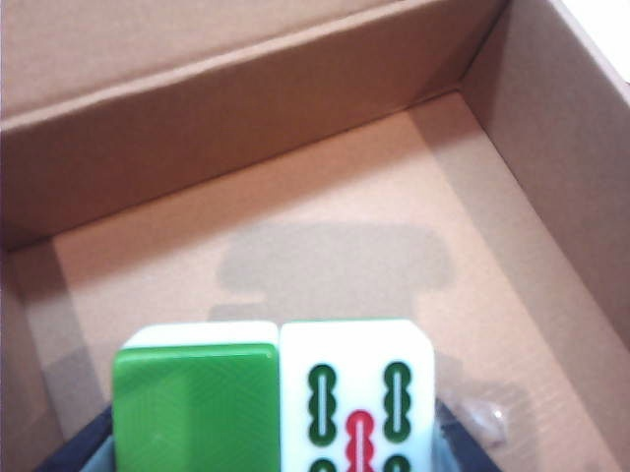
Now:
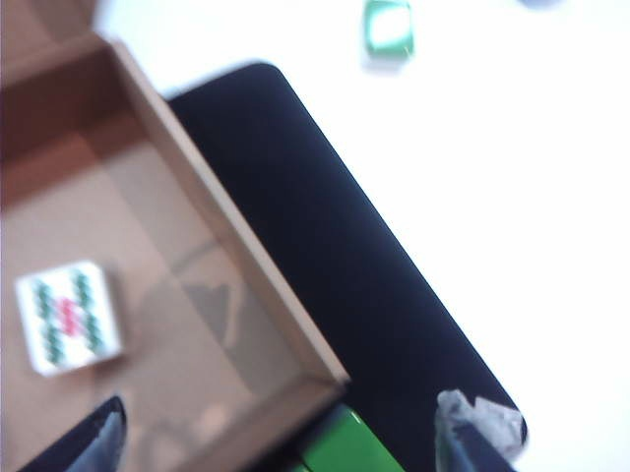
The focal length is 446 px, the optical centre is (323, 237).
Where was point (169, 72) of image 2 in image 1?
hidden
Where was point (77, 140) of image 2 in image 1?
[422, 147]
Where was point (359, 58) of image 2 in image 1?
out of view
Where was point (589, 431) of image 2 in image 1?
out of view
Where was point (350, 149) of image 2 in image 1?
out of view
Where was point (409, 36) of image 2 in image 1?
out of view
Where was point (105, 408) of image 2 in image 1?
on the gripper
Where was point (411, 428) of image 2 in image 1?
out of view
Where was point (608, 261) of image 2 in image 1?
out of view
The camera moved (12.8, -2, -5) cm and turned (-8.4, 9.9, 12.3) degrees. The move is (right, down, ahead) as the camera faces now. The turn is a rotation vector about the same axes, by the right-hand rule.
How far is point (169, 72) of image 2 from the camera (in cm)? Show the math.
In image 1: hidden, so can't triangulate
Depth ≈ 26.1 cm
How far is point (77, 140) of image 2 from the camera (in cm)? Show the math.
In image 1: (422, 147)
Lens distortion: small
With the camera's turn undone = (422, 147) rotated by (8.4, -9.9, -12.3) degrees = (317, 68)
Disparity in x = 317 − 77 = 240 px
Pixels from centre = 317 − 323 = -6 px
Depth = (focal length × move right − pixels from centre × move ahead) ÷ disparity = (446 × 12.8 − (-6) × (-5)) ÷ 240 = (5708.8 − 30) ÷ 240 = 5678.8 ÷ 240 = 23.7 cm
